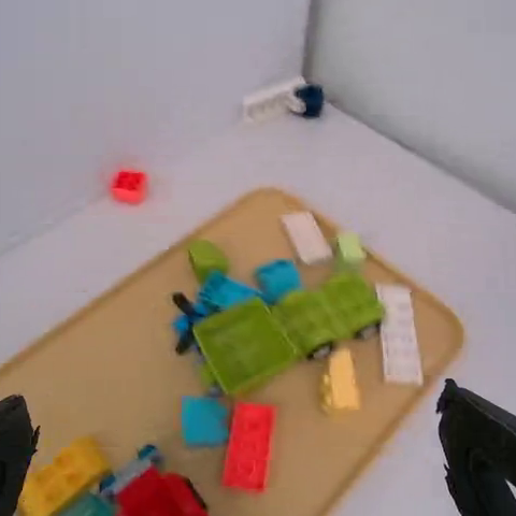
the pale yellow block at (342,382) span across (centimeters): 2.7
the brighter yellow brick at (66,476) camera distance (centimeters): 30.2
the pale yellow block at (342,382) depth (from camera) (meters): 0.332
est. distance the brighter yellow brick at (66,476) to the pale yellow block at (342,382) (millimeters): 218
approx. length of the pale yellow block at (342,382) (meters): 0.046
